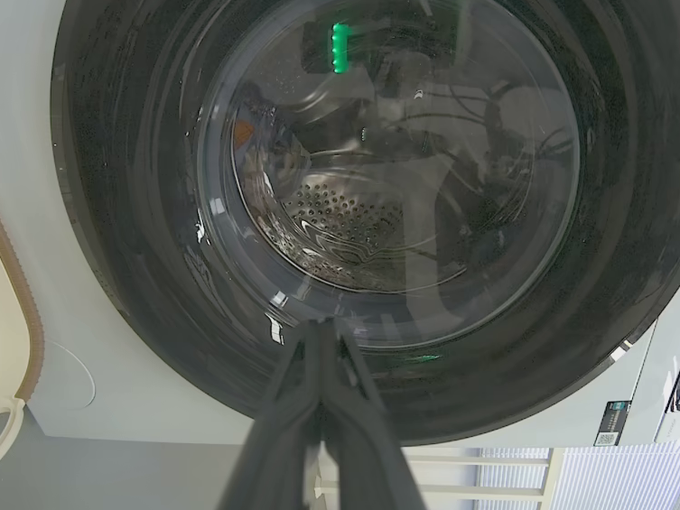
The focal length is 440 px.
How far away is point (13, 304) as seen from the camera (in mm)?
361

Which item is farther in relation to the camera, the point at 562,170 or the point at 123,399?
the point at 123,399

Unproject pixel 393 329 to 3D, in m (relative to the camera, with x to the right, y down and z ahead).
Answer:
(0.046, 0.066, 0.387)

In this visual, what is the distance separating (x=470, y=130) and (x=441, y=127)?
0.021m

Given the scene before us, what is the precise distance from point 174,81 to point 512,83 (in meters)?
0.222

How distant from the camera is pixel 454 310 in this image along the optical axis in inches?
14.43

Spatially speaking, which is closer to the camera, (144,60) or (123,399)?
(144,60)

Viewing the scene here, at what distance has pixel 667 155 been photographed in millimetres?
259

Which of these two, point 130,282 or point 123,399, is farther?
point 123,399

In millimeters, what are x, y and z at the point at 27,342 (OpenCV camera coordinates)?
(-268, 75, 367)

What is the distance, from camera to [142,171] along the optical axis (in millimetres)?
300

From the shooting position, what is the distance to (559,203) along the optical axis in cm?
31.2

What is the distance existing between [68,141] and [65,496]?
511 mm

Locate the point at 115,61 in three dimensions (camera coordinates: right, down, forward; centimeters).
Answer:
(-13.6, -11.7, 25.9)

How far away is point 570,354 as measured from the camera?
338 mm

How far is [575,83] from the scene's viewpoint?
10.61 inches

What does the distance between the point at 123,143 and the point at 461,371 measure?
12.11 inches

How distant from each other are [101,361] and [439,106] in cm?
39.7

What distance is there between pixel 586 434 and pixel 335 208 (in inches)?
12.66

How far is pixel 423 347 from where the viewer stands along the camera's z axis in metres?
0.373

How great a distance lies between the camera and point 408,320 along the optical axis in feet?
1.261
